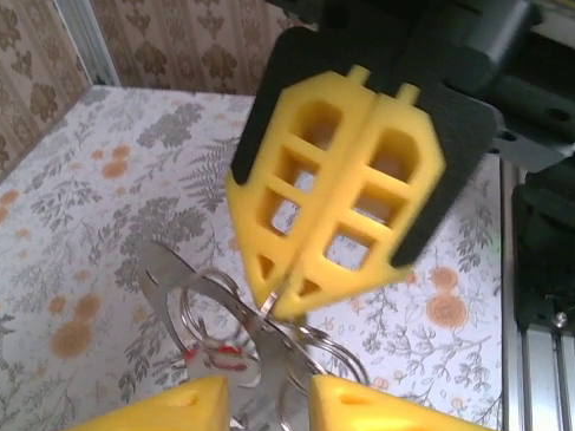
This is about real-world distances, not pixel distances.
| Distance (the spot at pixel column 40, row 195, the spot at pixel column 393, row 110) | 67.7 cm |
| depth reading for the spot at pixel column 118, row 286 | 53.1 cm |
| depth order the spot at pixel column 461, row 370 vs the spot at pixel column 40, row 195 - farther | The spot at pixel column 40, row 195 |
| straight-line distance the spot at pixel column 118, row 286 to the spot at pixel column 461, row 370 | 38.0 cm |
